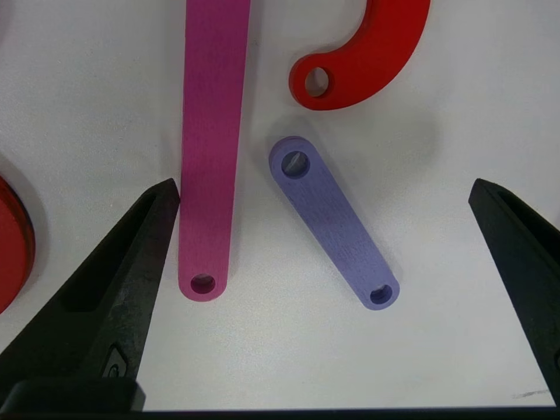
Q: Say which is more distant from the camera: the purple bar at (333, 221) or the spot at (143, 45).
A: purple bar at (333, 221)
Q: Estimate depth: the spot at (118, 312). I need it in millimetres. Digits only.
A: 79
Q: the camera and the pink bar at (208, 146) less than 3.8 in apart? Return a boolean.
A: False
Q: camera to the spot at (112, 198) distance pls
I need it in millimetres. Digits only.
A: 132
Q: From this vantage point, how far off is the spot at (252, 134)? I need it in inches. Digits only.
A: 5.2
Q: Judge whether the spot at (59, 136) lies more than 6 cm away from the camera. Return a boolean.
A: True
